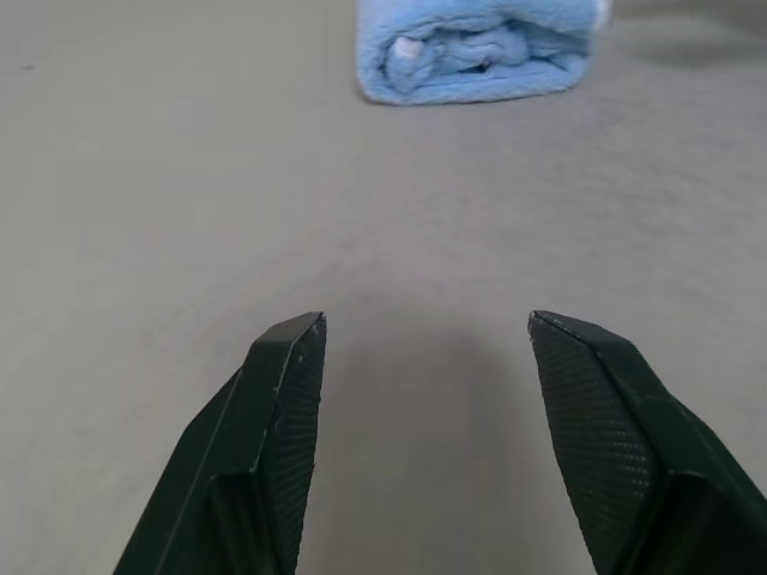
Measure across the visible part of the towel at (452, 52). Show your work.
Real size ≈ 10.3 cm
Edge pixels: (355, 52), (590, 52)
Size in the image = 590 - 355 = 235 px
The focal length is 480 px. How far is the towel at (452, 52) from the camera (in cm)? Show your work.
Depth = focal length × real size / size in the image = 480 × 10.3 / 235 = 21.0 cm
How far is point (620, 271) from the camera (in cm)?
16.0
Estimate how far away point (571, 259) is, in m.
0.164
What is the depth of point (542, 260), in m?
0.164
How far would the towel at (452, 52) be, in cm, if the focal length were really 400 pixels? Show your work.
Depth = focal length × real size / size in the image = 400 × 10.3 / 235 = 17.5 cm
